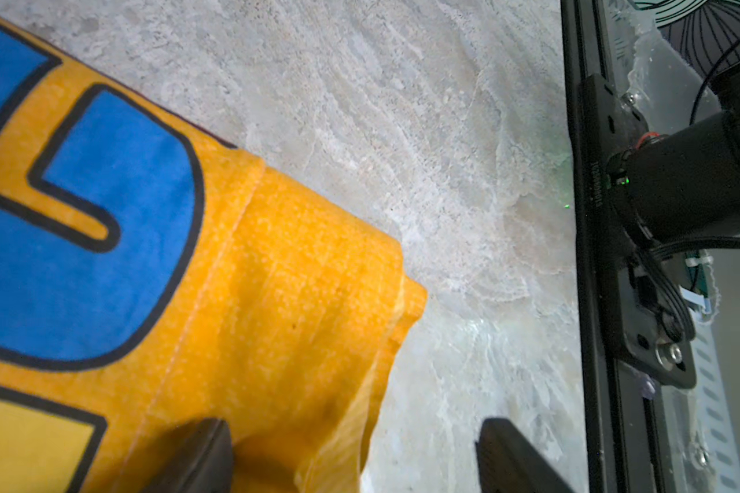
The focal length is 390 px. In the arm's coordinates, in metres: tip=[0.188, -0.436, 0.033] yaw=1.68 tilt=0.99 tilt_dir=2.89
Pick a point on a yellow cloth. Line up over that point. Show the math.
Yellow cloth: at (285, 284)
Where the gripper would land: (350, 433)
Error right in the image ≈ -0.021 m
Error up in the image ≈ 0.031 m
Image right, in the arm's axes = (cos(yaw), sin(yaw)) = (cos(1.68), sin(1.68)) = (-0.109, 0.994)
Image up, in the arm's axes = (-sin(yaw), cos(yaw)) = (-0.994, -0.109)
Move = error right × image right + error up × image up = -0.021 × (-0.109, 0.994) + 0.031 × (-0.994, -0.109) = (-0.029, -0.024) m
Target = tip + move = (0.188, -0.436) + (-0.029, -0.024) = (0.159, -0.460) m
Length of the move = √((-0.029)² + (-0.024)²) = 0.038 m
Lined up before the move (within 0.02 m)? 0.038 ≥ 0.02, so no
